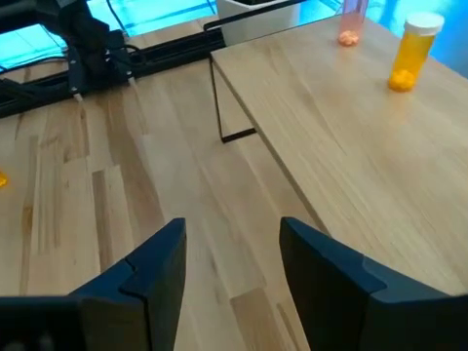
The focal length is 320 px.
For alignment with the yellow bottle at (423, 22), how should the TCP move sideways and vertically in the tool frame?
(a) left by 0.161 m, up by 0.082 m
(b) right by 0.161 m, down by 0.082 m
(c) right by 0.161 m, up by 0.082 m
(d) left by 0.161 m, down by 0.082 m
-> (c) right by 0.161 m, up by 0.082 m
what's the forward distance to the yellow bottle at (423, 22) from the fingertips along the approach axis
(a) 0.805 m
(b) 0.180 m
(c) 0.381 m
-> (b) 0.180 m
